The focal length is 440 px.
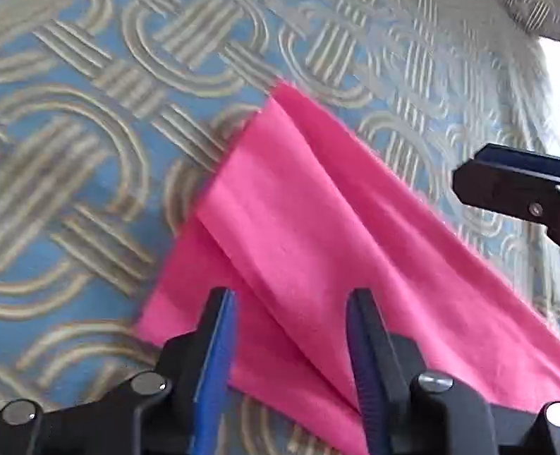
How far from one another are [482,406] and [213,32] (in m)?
0.185

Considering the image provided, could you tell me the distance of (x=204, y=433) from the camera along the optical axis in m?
0.075

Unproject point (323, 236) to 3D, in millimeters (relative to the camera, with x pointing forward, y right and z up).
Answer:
(163, 16, -3)

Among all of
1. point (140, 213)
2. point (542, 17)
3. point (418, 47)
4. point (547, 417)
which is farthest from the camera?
point (542, 17)

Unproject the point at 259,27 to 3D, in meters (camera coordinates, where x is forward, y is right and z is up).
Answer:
(0.206, -0.011, 0.103)

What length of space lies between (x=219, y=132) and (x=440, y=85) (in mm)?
200

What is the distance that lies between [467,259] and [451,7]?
32.3cm

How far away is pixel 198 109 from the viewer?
0.166 m

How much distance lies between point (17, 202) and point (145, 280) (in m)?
0.047

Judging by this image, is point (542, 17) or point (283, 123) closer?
point (283, 123)

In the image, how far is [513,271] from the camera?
25.3 centimetres

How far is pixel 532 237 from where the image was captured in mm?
284

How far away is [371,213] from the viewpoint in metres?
0.182

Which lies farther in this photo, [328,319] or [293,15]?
[293,15]

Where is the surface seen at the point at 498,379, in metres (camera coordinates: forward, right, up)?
(0.187, 0.107, -0.077)

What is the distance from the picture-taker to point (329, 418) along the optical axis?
13.8cm

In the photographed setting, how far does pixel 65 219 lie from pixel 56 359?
4.2cm

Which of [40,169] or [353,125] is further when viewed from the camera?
[353,125]

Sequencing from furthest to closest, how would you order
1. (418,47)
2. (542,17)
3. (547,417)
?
(542,17) → (418,47) → (547,417)

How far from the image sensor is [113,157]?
0.138 m

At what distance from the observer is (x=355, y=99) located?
22.5cm

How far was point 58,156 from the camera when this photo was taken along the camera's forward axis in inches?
4.97
